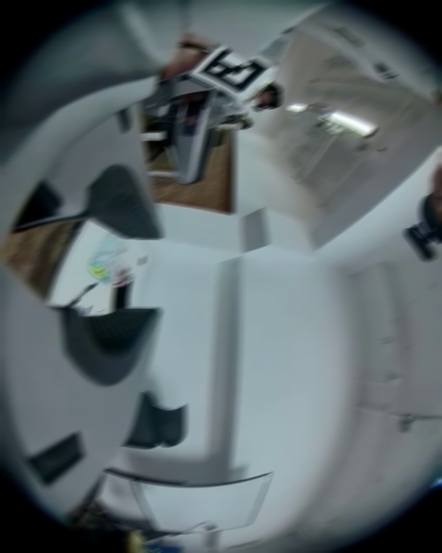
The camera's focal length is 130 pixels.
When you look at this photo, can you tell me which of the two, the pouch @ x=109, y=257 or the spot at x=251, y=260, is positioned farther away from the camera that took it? The spot at x=251, y=260
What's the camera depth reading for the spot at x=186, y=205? 132.3 cm
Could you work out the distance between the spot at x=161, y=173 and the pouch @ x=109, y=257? 164.8 cm
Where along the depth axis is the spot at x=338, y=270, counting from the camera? 129.9 cm
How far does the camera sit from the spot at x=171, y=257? 102.7 cm
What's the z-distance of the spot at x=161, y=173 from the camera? 136.2 cm
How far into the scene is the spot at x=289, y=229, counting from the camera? 101.5 cm
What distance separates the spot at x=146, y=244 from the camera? 87.2 cm
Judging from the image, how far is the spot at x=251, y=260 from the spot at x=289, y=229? 44.1 cm
